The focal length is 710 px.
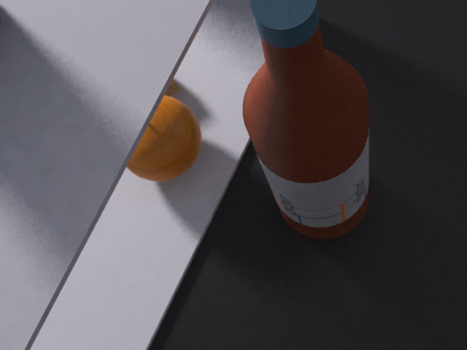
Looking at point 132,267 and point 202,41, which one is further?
point 202,41

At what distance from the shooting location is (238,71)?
64.6 centimetres

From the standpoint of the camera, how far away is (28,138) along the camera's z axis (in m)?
0.43

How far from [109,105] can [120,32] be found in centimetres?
5.0

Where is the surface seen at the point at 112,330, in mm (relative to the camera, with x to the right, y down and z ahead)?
(-101, 129, 589)

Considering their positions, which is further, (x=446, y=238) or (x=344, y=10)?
(x=344, y=10)

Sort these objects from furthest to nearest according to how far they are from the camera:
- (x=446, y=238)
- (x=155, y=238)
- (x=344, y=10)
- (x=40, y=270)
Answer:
(x=344, y=10) > (x=155, y=238) > (x=446, y=238) > (x=40, y=270)

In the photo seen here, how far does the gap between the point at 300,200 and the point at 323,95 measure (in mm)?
124

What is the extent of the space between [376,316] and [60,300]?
0.865ft

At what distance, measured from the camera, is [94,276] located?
0.61m

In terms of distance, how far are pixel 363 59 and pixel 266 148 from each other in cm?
25.2

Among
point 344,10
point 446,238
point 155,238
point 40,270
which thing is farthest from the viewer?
point 344,10

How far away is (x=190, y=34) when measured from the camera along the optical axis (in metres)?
0.44

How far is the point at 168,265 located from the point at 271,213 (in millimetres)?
98

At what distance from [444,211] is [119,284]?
0.28 meters

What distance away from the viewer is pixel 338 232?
1.883 feet

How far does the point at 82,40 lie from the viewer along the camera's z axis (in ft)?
1.47

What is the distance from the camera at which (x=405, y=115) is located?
611mm

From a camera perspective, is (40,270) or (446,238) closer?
(40,270)

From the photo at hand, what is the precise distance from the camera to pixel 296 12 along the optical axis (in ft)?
1.04

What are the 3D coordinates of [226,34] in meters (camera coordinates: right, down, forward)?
(-0.006, -0.131, 0.661)

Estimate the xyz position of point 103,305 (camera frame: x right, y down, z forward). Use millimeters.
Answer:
(-110, 110, 598)

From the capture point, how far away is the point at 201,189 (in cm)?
61.6
